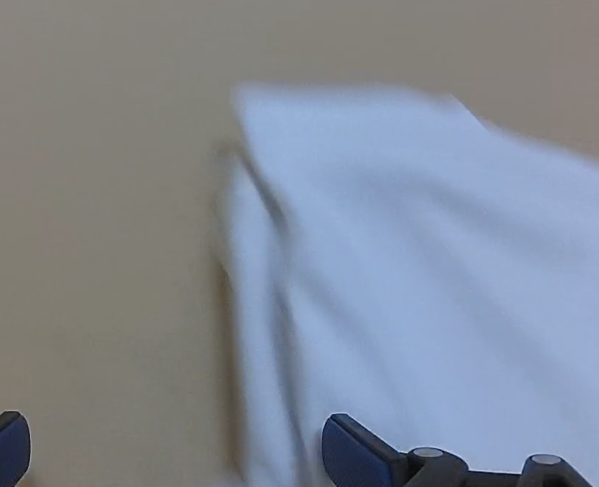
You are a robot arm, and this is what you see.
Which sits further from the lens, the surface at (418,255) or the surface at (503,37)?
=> the surface at (503,37)
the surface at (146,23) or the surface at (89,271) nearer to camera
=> the surface at (89,271)
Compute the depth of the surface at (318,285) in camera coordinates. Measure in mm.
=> approx. 224 mm
